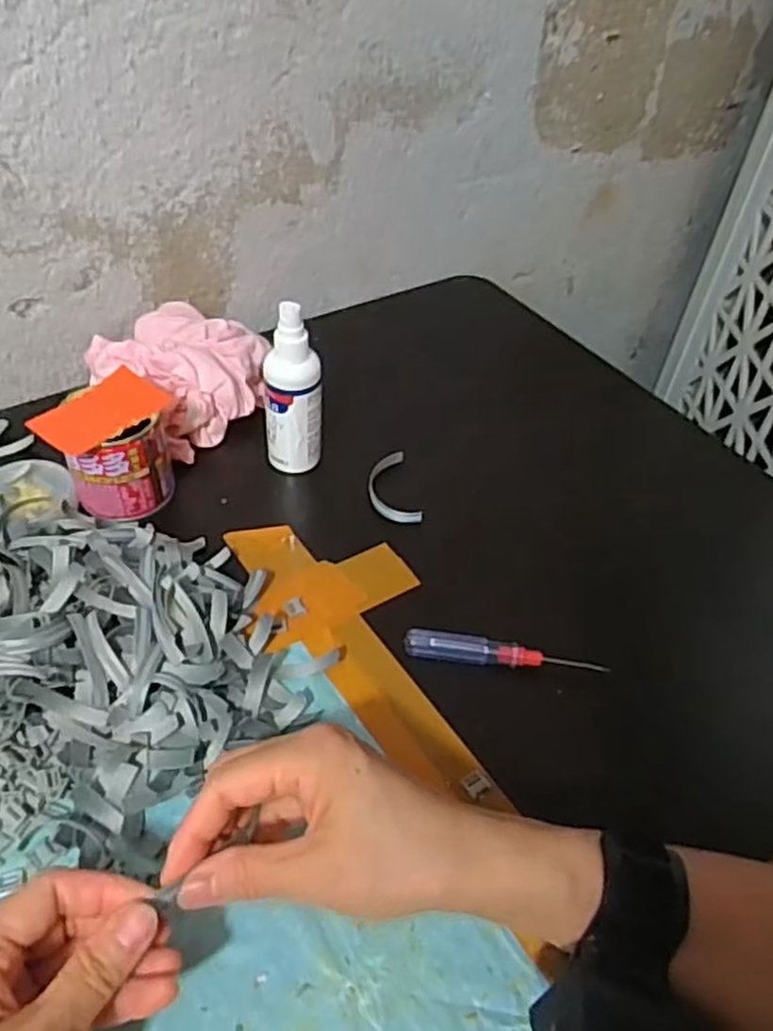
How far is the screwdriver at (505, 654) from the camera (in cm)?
45.1
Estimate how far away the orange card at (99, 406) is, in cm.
48.3
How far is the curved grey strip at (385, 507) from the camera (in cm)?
55.0
